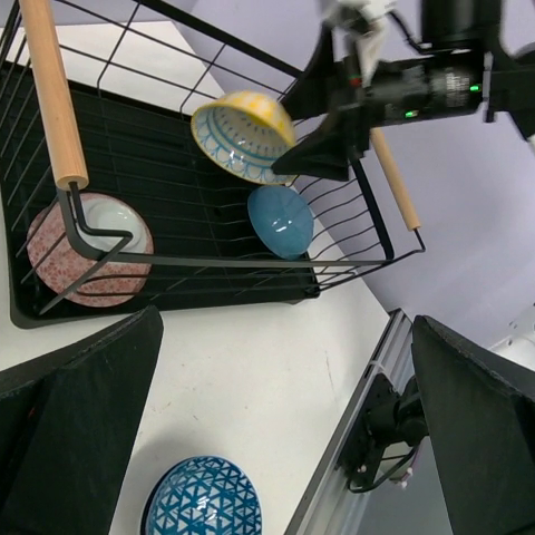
* **the wooden handle at (48, 67) sideways correction:** Left by 16.0 cm.
* **fingertip plane to the wooden handle at (48, 67):** 19.4 cm.
* **sideways move to the blue patterned bowl at (204, 496):** Left by 9.4 cm.
* **end effector approach distance the blue patterned bowl at (204, 496):** 2.1 cm.
